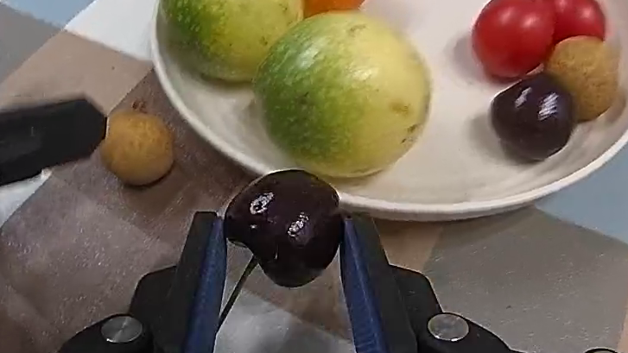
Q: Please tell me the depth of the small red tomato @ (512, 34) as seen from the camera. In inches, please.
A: 6.7 inches from the camera.
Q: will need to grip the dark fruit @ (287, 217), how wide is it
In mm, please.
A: Roughly 25 millimetres.
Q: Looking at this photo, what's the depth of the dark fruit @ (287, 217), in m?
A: 0.113 metres.
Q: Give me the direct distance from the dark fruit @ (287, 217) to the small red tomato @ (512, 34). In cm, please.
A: I'd say 10.8 centimetres.
